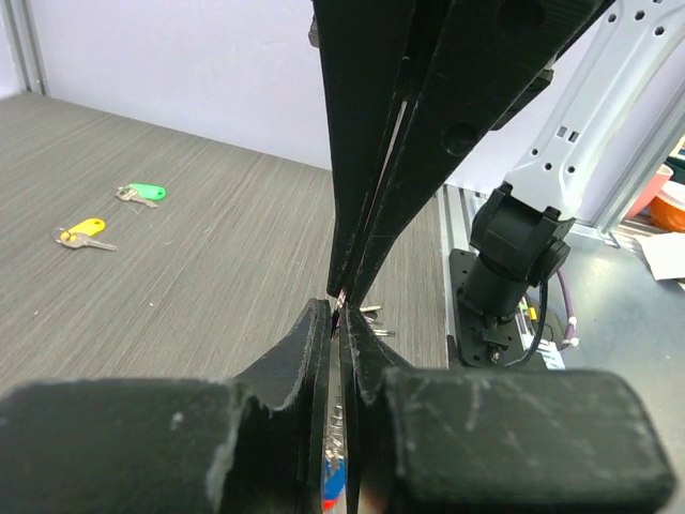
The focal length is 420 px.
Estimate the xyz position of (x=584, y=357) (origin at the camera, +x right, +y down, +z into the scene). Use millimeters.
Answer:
(265, 107, 457)

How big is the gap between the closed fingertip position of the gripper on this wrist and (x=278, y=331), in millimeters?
258

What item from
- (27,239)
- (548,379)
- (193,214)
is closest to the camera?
(548,379)

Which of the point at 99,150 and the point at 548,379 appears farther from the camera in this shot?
the point at 99,150

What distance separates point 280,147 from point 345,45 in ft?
2.139

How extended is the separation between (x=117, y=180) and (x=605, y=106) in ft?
1.763

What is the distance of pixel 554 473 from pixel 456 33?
75 millimetres

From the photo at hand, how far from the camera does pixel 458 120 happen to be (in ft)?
0.311

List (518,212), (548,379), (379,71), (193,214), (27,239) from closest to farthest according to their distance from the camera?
(548,379) < (379,71) < (518,212) < (27,239) < (193,214)

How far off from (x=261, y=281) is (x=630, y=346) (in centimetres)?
43.2

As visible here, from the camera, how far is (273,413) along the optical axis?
0.145 feet

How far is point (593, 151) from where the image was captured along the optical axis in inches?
13.56

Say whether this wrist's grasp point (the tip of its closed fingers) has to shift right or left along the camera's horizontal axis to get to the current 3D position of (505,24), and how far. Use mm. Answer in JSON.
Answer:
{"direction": "right", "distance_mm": 32}

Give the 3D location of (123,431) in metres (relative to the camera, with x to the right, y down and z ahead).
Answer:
(-0.017, 0.013, 0.032)

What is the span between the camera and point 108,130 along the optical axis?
2.086ft

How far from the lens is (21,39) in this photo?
668mm

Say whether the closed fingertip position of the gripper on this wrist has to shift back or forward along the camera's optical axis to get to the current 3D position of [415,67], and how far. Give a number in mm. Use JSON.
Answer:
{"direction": "back", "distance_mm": 58}

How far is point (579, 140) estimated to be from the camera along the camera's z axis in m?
0.343

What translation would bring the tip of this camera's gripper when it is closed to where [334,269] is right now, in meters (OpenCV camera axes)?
(0.000, -0.015, -0.007)

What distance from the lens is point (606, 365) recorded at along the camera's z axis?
1.487 feet

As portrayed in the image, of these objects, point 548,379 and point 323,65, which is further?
point 323,65

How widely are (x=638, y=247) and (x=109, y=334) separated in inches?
30.12

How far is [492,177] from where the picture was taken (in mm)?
717

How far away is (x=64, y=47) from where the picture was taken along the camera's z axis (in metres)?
0.681

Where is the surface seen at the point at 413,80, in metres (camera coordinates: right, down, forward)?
(0.016, -0.040, 0.093)

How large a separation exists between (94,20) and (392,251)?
0.589 m

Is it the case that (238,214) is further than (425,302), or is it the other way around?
(238,214)
